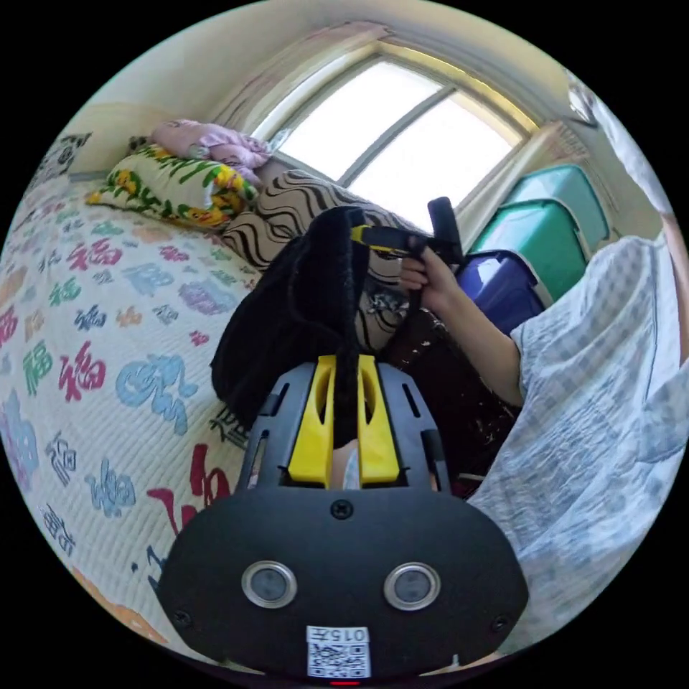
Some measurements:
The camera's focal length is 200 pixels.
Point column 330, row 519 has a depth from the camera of 4.4 cm.
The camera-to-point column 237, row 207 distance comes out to 108.9 cm.
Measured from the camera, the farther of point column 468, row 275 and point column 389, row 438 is point column 468, row 275.
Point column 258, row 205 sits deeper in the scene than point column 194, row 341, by 56.8 cm.
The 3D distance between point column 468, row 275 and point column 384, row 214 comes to 59.8 cm.
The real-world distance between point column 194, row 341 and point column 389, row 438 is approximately 63.9 cm.
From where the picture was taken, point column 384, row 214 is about 102.5 cm away.
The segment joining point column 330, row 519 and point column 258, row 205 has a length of 156.3 cm.
